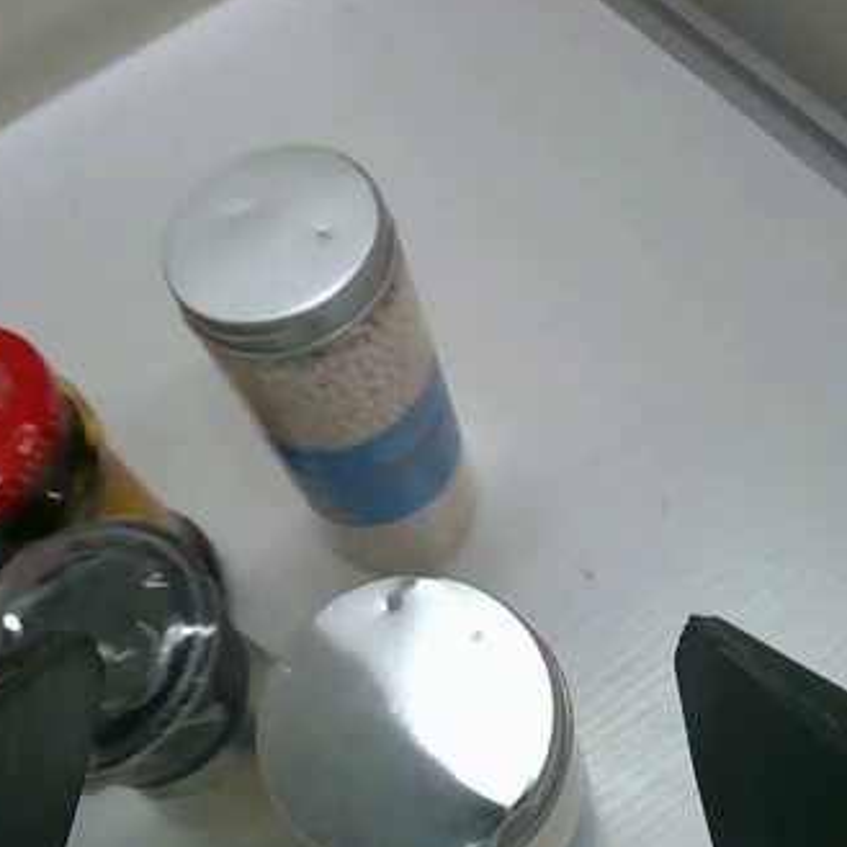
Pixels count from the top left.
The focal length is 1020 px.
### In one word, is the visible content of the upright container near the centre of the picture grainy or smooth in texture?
Grainy

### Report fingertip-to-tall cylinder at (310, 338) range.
0.117 metres.

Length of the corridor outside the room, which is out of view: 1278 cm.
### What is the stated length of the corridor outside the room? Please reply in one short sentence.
The stated length of the corridor is 1278 cm.

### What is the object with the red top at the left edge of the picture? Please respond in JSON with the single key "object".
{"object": "jar"}

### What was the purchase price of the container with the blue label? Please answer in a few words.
Cannot be determined from the photo.

